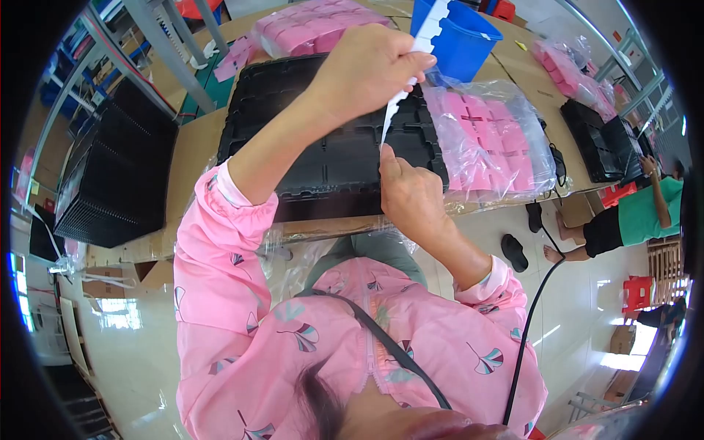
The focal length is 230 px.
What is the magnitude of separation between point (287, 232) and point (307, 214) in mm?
54

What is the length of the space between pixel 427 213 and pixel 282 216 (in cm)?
29.9

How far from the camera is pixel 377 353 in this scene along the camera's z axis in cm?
20.8

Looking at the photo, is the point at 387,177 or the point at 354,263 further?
the point at 354,263

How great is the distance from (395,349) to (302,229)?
0.946 feet

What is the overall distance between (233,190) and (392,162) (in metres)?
0.16

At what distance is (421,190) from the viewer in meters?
0.23

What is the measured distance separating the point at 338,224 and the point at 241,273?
241mm

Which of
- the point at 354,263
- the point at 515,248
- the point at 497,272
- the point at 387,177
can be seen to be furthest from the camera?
the point at 515,248

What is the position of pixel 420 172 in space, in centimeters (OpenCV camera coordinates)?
(7.0, -5.3, 23.1)

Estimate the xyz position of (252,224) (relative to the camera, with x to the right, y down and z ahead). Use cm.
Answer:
(-10.0, 0.2, 20.3)

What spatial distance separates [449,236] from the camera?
0.24 m

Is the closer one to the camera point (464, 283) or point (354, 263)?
point (464, 283)

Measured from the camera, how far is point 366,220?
43.5 centimetres

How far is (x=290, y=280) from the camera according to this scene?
44.13 inches

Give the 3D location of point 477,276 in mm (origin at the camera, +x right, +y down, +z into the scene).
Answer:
(162, 73, 261)

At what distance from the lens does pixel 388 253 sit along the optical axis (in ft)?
1.89

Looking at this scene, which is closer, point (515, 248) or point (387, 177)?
point (387, 177)

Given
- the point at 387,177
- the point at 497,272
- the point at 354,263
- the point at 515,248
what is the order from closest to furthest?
the point at 387,177 → the point at 497,272 → the point at 354,263 → the point at 515,248

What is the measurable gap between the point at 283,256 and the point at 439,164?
99.1 centimetres

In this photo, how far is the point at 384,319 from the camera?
10.31 inches

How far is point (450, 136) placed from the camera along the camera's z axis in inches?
16.08

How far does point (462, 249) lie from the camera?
245 mm
